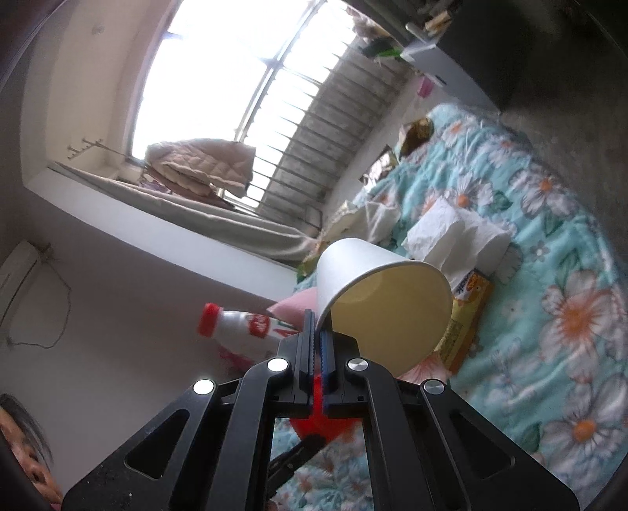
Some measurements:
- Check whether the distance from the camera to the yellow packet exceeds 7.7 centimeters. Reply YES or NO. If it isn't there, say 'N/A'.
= YES
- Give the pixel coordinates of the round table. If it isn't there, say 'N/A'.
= N/A
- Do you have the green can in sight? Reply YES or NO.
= NO
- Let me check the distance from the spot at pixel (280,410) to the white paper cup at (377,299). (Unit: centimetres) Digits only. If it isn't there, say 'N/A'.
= 11.9
